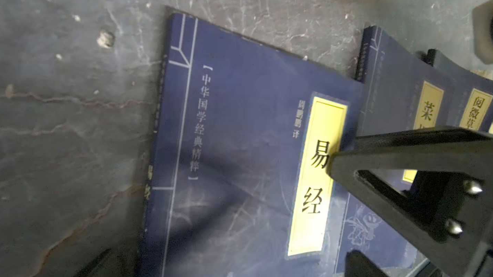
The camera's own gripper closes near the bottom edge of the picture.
Prompt: Relative to the gripper, how far over to the left or right is the book at pixel (258, 113) in centimetres? Use a full sentence.
Response: Taken left-right from the claw, the book at pixel (258, 113) is located 1.6cm right.

Prompt: Along the gripper's forward direction, how far do the fingertips have left to the book at pixel (258, 113) in centimetres? Use a full sentence.
Response: The fingertips would come level with the book at pixel (258, 113) after a forward move of 4.8cm.

Prompt: How should the TCP move vertically in its camera image, up or down, to point straight at the book at pixel (258, 113)? Use a full sentence.
Response: Per the wrist feed, pointing the jaws at the book at pixel (258, 113) needs a move up.

